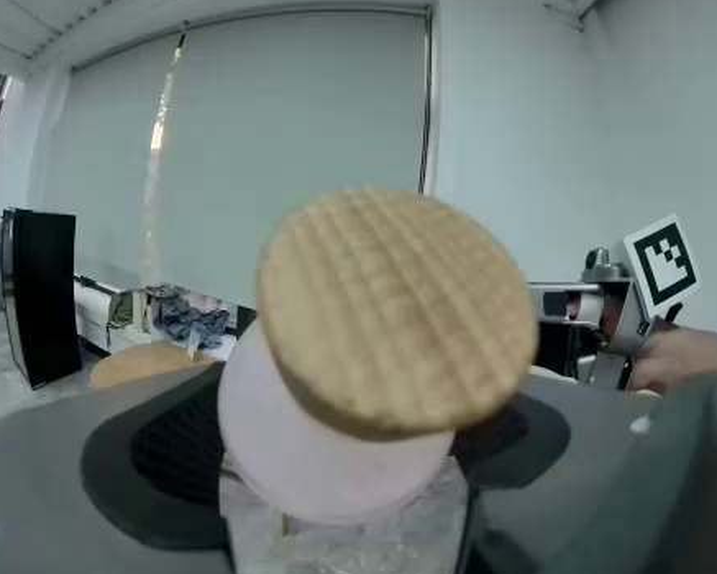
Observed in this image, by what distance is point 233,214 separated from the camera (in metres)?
1.276

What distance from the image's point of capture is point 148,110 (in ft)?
3.690

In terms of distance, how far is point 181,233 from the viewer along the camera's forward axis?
4.314 ft

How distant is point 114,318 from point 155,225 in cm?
67.7

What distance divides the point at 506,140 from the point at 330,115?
90.8cm

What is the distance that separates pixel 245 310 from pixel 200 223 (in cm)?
60.4

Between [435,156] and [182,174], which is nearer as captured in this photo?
[435,156]

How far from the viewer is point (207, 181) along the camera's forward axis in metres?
1.238

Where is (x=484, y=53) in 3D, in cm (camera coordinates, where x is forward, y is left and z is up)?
(82.0, -66.1, 109.8)

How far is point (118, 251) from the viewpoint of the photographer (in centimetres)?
135.8

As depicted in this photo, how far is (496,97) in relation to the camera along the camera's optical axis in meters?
0.874

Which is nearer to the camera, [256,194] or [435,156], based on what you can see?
[435,156]

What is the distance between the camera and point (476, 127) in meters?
0.913

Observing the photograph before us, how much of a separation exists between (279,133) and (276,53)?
578 millimetres

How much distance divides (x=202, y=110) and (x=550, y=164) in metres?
2.010

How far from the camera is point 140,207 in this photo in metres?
1.283

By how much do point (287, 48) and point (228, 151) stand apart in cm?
76.4

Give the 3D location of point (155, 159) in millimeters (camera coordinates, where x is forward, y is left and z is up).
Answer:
(1209, 1383, 816)

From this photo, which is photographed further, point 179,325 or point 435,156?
point 179,325

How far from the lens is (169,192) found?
1.258 metres

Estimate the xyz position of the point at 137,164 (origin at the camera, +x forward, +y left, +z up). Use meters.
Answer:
(1.216, 1.575, 0.810)
